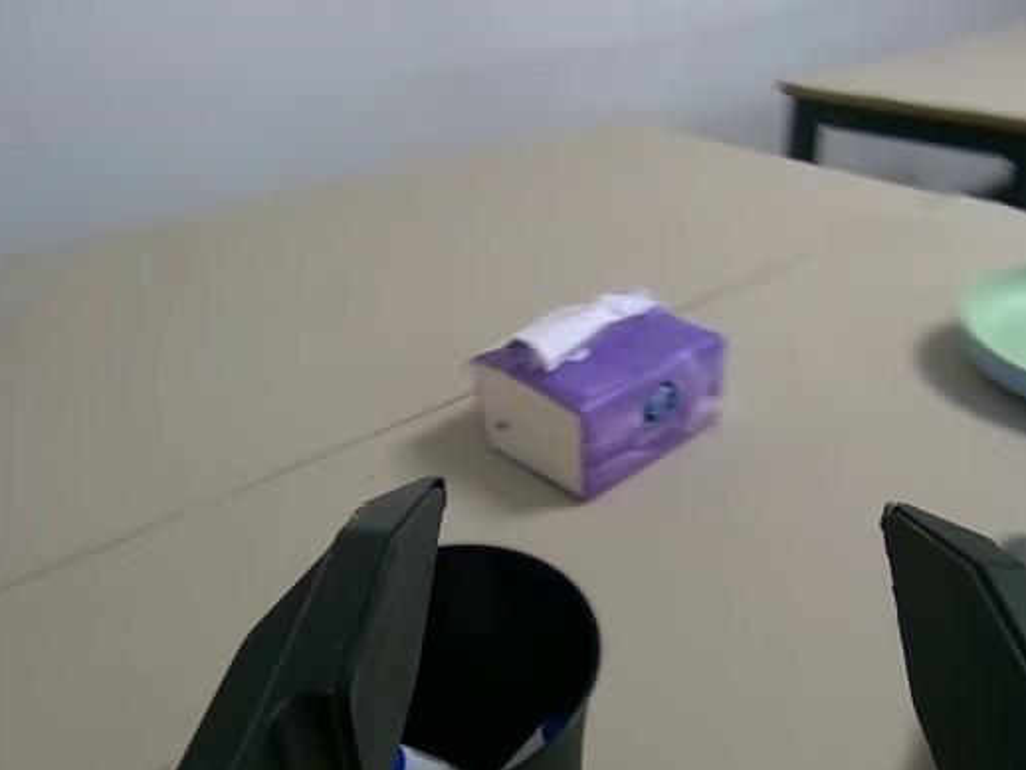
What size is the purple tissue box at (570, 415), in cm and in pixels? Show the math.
Physical span ≈ 14.5 cm
Edge pixels: (488, 436), (721, 379)
Span in pixels = sqrt((721 - 488)^2 + (436 - 379)^2) = 240 px
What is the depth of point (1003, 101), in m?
1.314
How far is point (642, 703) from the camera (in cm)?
33.0
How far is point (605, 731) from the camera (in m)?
0.318
